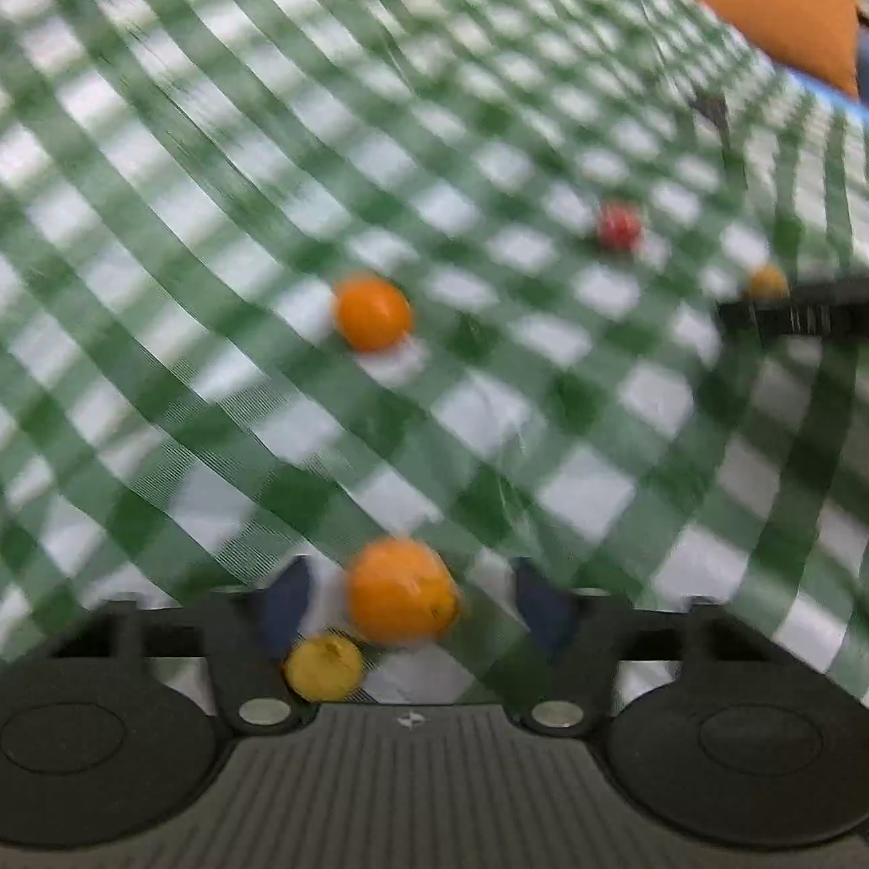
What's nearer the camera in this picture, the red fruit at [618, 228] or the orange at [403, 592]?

The orange.

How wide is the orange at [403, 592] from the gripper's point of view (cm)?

Approximately 3.7 cm.

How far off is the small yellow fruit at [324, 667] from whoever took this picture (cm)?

Approximately 15.5 cm.

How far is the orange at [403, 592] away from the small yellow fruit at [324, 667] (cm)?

Approximately 3.8 cm.

